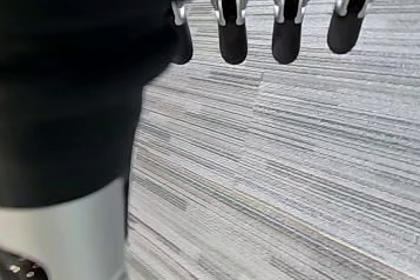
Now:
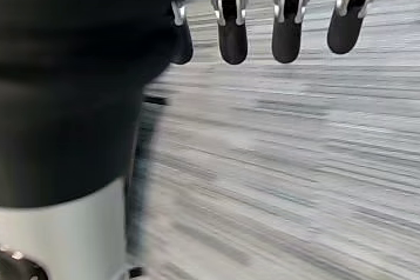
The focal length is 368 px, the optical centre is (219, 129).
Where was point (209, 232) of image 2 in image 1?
[159, 182]
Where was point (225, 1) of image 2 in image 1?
on the gripper
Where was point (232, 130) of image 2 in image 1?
[187, 96]
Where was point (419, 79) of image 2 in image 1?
[322, 58]
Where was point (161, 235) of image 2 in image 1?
hidden
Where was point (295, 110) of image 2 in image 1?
[234, 81]
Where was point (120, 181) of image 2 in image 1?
on the gripper
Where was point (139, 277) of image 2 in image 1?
hidden
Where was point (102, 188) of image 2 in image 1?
on the gripper
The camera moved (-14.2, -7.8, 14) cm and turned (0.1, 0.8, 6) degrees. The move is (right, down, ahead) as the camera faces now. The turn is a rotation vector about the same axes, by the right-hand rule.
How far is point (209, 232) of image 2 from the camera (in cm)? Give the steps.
In image 1: (159, 182)
Lens distortion: small
Corrected for the turn = (159, 182) rotated by (-0.1, -0.8, -6) degrees = (160, 189)
Shift in x = 160 - 209 = -49 px
Pixels from centre = 160 - 219 = -59 px
Depth = (focal length * move right - pixels from centre * move ahead) / shift = (368 * (-14.2) - (-59) * 14) / (-49) = (-5225.6 - (-826)) / (-49) = -4399.6 / (-49) = 89.8 cm
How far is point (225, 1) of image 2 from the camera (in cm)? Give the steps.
In image 1: it moves with the camera, so can't triangulate
Estimated depth ≈ 14.5 cm
